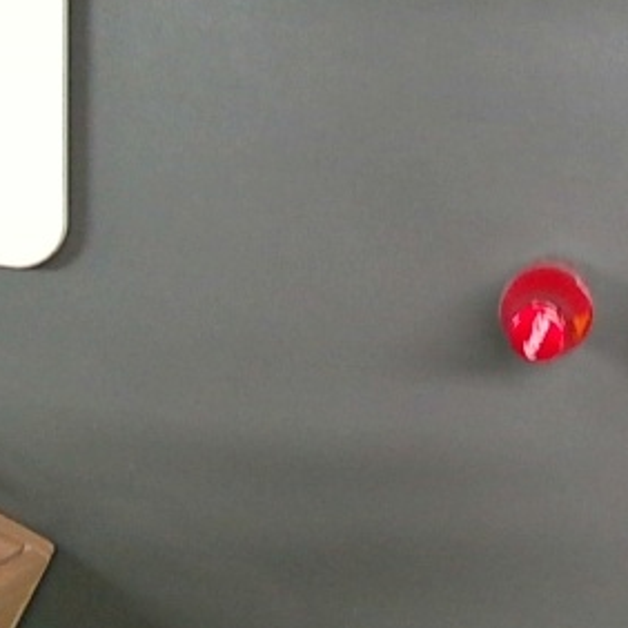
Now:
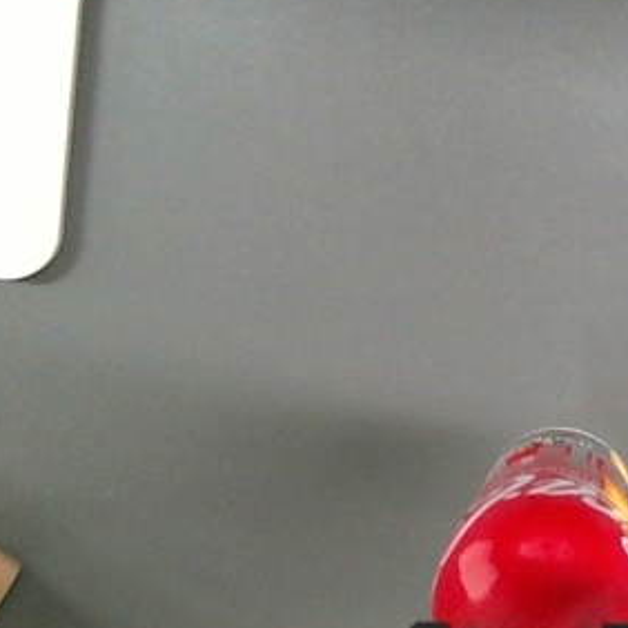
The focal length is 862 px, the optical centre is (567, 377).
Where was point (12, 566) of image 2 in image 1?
[46, 546]
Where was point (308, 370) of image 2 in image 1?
[313, 331]
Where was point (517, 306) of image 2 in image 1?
[507, 251]
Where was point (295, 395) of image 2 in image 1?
[302, 356]
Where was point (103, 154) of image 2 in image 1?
[101, 140]
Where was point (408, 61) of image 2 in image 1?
[383, 23]
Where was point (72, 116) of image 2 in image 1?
[69, 106]
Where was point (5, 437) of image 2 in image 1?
[30, 421]
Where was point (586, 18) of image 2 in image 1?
out of view
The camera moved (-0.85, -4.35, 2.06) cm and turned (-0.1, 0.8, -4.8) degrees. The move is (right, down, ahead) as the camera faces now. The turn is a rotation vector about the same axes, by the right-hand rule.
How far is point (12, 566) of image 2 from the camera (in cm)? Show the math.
In image 1: (46, 546)
Lens distortion: too large to triangulate
Estimated depth ~ 58.6 cm
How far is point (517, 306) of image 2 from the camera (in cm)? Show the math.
In image 1: (507, 251)
Lens distortion: small
Corrected for the turn = (507, 251) rotated by (0.1, -0.8, 4.8) degrees = (506, 244)
Disparity in y = 244 - 306 = -62 px
Pixels from centre = 244 - 377 = -133 px
Depth = (focal length * move down - pixels from centre * move ahead) / disparity = (862 * (-4.35) - (-133) * 2.06) / (-62) = (-3749.7 - (-273.98)) / (-62) = -3475.72 / (-62) = 56.1 cm
